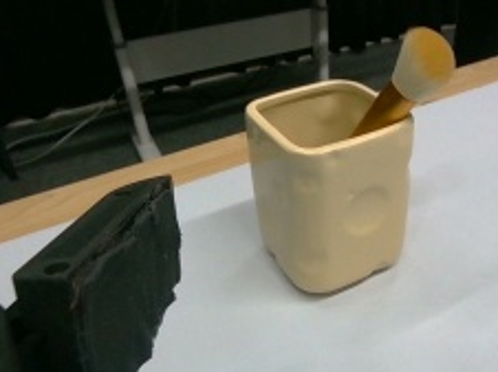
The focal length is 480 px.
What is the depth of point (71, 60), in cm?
193.7
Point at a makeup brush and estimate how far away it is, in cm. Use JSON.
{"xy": [424, 67], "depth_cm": 24.7}
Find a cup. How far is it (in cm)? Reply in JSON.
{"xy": [331, 179], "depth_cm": 25.6}
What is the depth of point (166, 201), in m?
0.096
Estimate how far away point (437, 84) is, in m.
0.252
